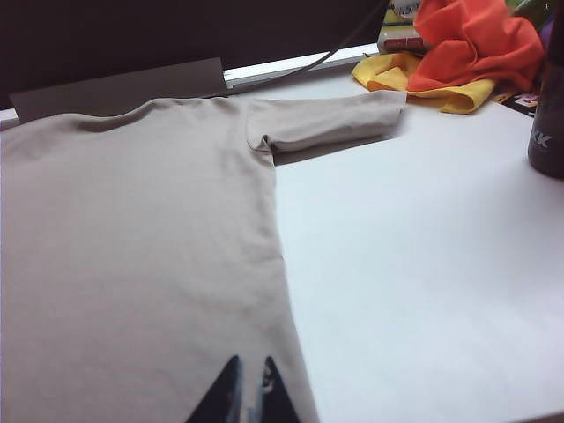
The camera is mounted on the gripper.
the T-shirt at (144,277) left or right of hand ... left
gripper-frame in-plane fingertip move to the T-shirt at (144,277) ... 0.120 metres to the left, 0.151 metres down
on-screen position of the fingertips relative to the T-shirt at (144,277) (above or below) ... below
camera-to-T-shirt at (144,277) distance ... 0.350 metres
